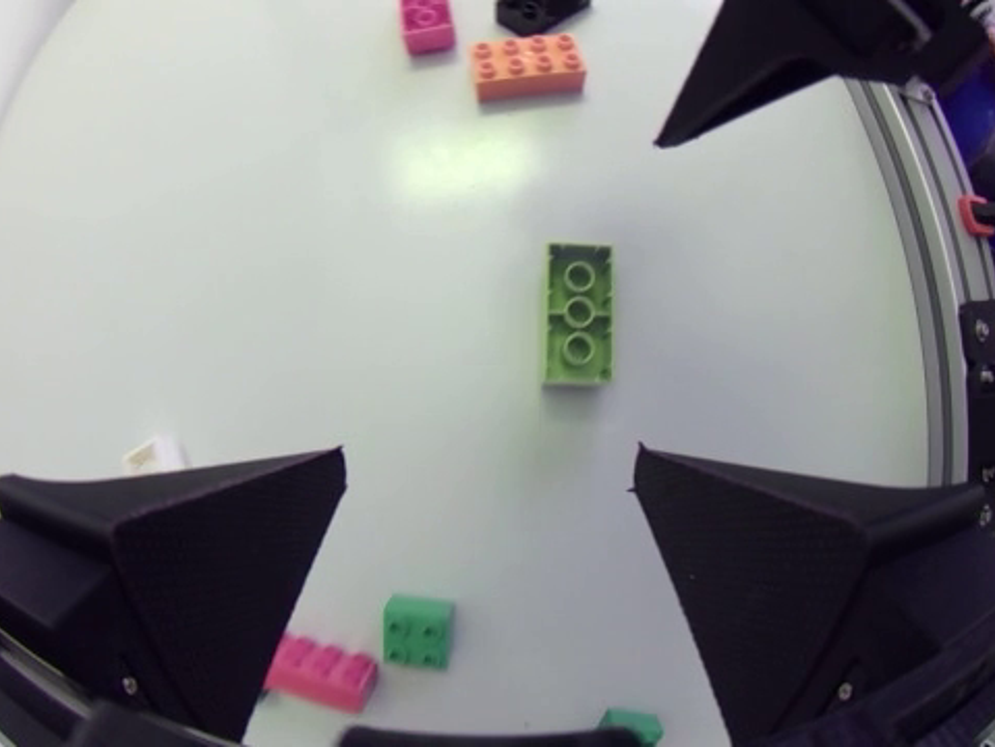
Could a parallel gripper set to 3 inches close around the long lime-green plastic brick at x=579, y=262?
Yes.
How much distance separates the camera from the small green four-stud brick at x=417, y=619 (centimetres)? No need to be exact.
About 19 centimetres.
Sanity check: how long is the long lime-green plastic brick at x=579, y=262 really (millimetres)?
About 63 millimetres.
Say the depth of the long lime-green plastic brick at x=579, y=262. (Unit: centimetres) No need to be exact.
About 21 centimetres.
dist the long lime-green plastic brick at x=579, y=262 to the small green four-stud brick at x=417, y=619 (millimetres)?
About 180 millimetres.
